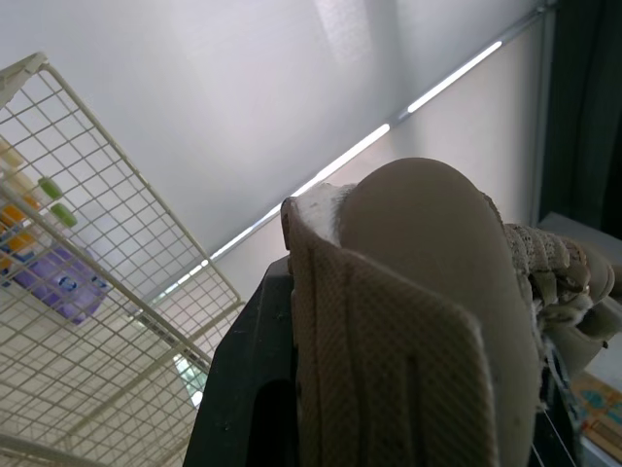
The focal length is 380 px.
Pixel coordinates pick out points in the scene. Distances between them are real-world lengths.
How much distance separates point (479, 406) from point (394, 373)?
0.014 m

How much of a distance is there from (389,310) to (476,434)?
0.023m

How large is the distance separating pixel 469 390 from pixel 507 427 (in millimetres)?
12

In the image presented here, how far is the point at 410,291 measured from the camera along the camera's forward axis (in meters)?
0.066

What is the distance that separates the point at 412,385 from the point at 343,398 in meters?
0.012

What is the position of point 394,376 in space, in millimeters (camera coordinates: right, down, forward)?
(13, 24, 62)

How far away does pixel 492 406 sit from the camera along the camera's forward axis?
6.0 centimetres

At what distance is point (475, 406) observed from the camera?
59mm

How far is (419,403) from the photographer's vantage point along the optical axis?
6.0 centimetres

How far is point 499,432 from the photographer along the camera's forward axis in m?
0.062

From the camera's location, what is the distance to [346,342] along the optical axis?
0.221 ft

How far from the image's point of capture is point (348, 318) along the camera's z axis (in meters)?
0.069

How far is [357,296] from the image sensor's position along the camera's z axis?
0.069 meters

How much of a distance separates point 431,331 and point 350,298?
0.049 ft

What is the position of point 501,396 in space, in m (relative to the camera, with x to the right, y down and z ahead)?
(0.032, 0.028, 0.065)

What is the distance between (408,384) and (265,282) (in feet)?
0.130

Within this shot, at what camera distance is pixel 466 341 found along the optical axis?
6.1cm

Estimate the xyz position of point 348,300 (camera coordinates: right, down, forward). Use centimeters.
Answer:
(0.6, 1.2, 7.0)
